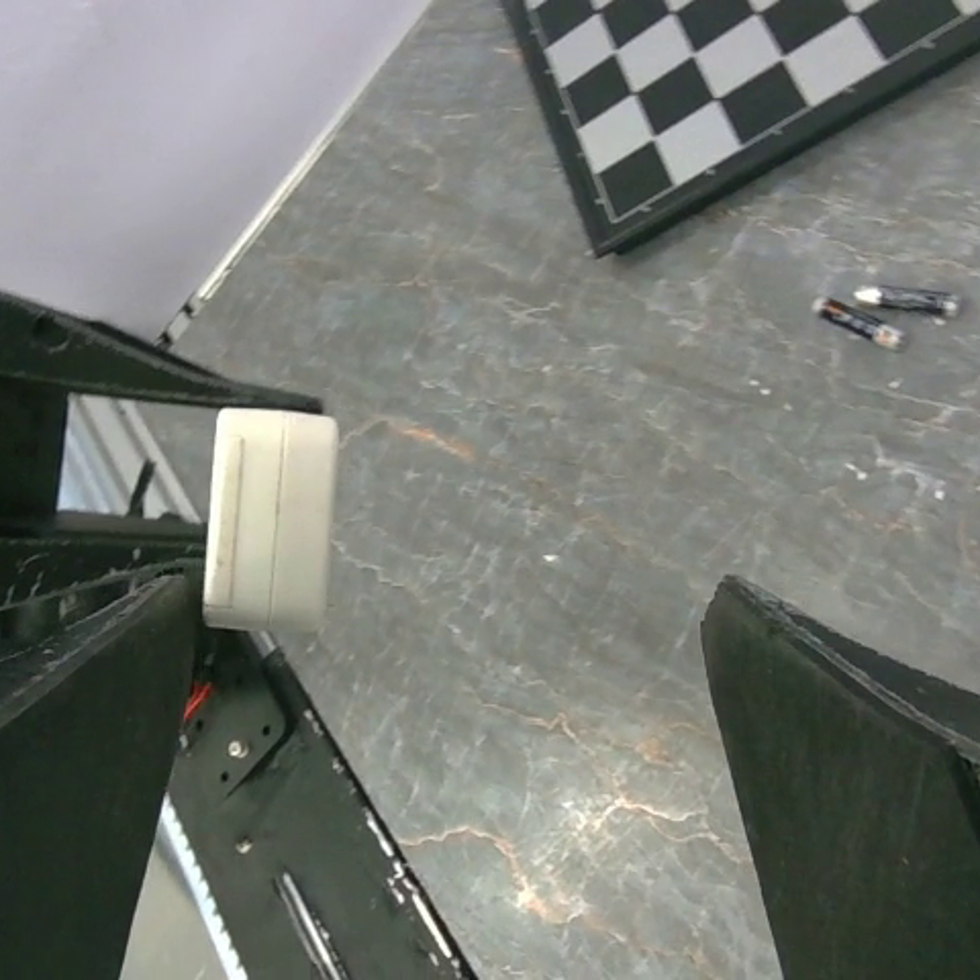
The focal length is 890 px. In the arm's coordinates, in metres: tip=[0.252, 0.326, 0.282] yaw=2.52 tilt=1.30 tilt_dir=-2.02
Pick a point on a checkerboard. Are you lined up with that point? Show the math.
Checkerboard: pixel (693, 86)
Going straight down, the gripper lands at: (797, 728)
Offset right in the image ≈ -0.004 m
Offset up in the image ≈ 0.325 m
Image right, in the arm's axes = (cos(yaw), sin(yaw)) = (cos(2.52), sin(2.52)) = (-0.813, 0.582)
Image up, in the arm's axes = (-sin(yaw), cos(yaw)) = (-0.582, -0.813)
Move = offset right · image right + offset up · image up = -0.004 · (-0.813, 0.582) + 0.325 · (-0.582, -0.813) = (-0.186, -0.267) m
Target = tip + move = (0.252, 0.326) + (-0.186, -0.267) = (0.066, 0.059) m
Length of the move = √((-0.186)² + (-0.267)²) = 0.325 m
Lined up (within 0.02 m)? 0.325 ≥ 0.02, so no
